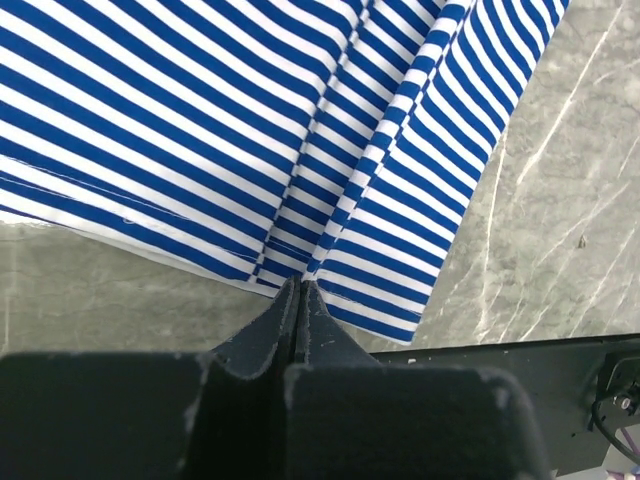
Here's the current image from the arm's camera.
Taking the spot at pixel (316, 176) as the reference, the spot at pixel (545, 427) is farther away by 13.0 cm.
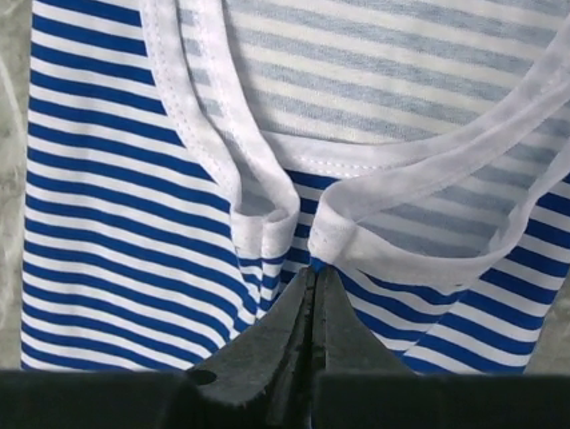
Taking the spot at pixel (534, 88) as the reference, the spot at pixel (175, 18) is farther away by 2.4 cm.
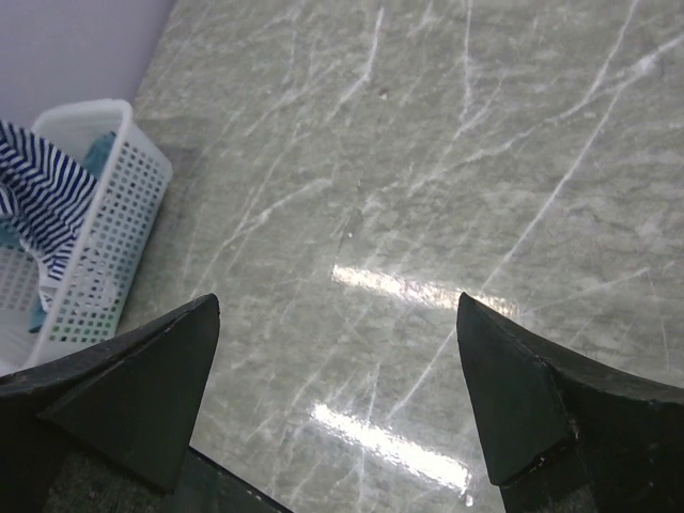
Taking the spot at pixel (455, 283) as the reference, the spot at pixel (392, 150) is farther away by 7.1 cm.
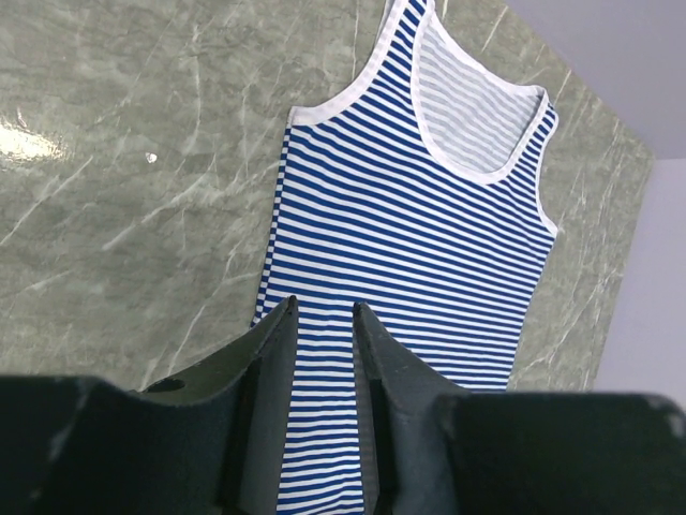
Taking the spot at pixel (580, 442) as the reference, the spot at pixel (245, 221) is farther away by 28.7 cm.
